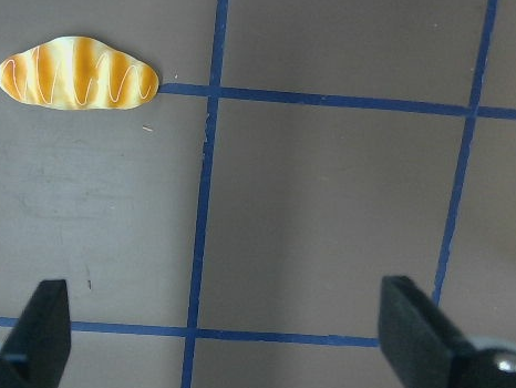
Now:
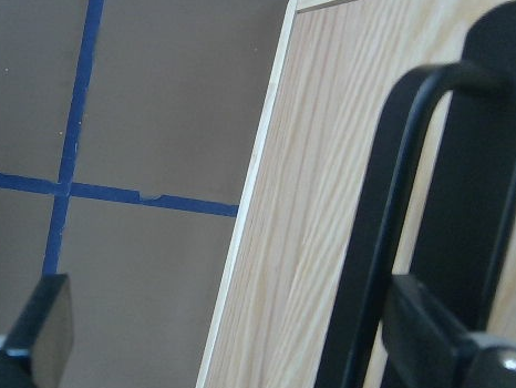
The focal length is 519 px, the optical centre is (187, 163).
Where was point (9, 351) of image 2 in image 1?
on the gripper
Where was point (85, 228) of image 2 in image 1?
[487, 141]
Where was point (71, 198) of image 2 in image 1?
[477, 118]
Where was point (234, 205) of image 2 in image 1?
out of view
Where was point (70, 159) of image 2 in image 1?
[477, 88]
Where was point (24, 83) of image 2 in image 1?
[447, 34]
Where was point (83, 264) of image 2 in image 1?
[484, 169]
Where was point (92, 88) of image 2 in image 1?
[495, 32]
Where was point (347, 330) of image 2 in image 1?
moved
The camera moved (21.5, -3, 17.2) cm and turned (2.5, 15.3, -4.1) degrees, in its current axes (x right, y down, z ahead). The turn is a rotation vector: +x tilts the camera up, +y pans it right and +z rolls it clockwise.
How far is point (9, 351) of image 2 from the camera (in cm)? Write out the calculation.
In image 1: it moves with the camera, so can't triangulate
Depth by eye ≈ 10.8 cm
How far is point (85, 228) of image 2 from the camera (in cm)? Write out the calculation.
In image 1: (487, 141)
Lens distortion: small
Without the rotation = (487, 141) rotated by (-2.5, -15.3, 4.1) degrees = (323, 179)
Shift in x = 323 - 85 = 238 px
Pixels from centre = 323 - 187 = 136 px
Depth = (focal length · move right - pixels from centre · move ahead) / shift = (519 · 21.5 - 136 · 17.2) / 238 = (11158.5 - 2339.2) / 238 = 8819.3 / 238 = 37.1 cm
